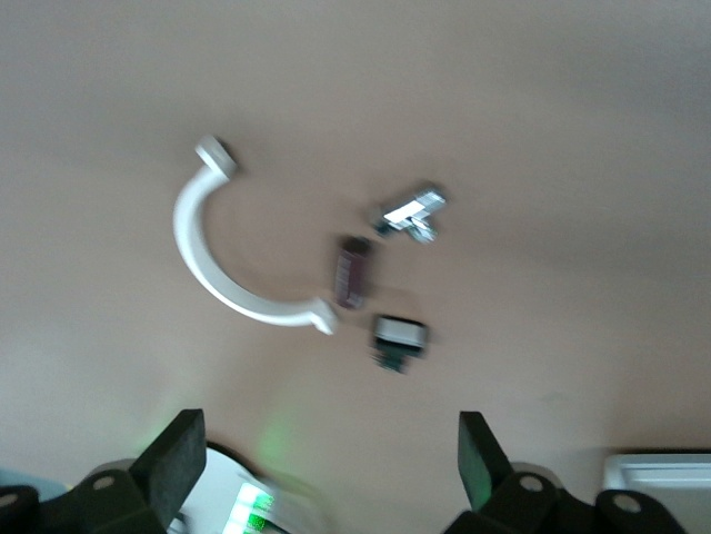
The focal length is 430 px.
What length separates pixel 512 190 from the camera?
333mm

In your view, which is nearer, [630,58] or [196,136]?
[630,58]

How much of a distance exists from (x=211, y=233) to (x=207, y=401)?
0.257 meters

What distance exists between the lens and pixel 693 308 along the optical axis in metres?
0.365

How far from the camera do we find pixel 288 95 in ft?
1.048

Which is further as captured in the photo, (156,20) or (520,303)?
(520,303)

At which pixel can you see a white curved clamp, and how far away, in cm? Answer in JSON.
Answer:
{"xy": [210, 272], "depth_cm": 41.2}

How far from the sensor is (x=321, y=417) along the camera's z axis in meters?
0.531

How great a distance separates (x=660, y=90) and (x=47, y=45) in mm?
443

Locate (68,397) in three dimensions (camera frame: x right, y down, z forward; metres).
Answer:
(-0.408, 0.177, 0.599)

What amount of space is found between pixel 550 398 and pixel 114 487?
44.1 cm

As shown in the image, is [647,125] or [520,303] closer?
[647,125]

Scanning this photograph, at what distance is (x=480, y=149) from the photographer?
32.0 cm

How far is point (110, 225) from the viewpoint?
0.415 meters

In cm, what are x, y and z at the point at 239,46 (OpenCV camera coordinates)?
(-8.6, -16.1, 30.6)

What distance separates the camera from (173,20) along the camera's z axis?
11.93 inches

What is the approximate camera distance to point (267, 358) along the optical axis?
48.7 centimetres

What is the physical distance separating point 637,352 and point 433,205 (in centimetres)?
24.8
